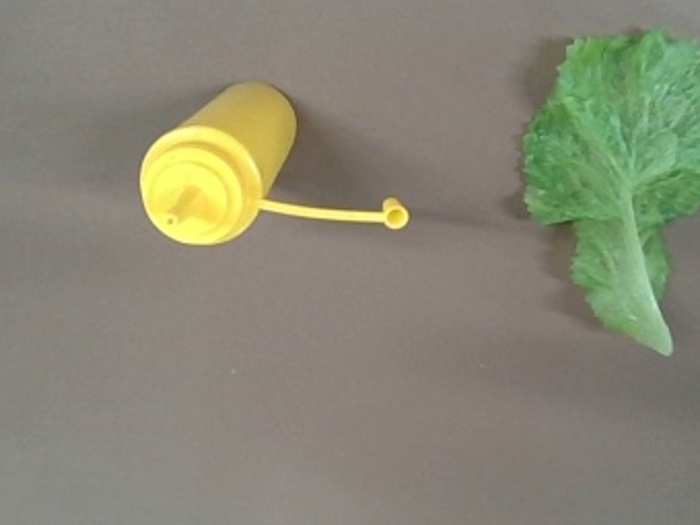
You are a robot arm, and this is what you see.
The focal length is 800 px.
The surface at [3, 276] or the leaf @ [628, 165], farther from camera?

The surface at [3, 276]

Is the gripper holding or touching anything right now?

No gripper is visible in this view, and nothing appears to be held or touched.

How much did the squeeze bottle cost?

The photo doesn't show a price, so I can't tell what it cost.

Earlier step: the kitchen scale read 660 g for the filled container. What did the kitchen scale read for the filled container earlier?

The scale read 660 g for the filled container.

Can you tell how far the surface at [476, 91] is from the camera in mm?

429 millimetres

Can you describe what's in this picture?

A yellow squeeze bottle with its cap hanging open on a strap lies on a plain grayish-brown surface, with a green lettuce-like leaf at the right.

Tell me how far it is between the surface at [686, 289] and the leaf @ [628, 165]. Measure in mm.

95 millimetres

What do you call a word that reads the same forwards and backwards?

A palindrome

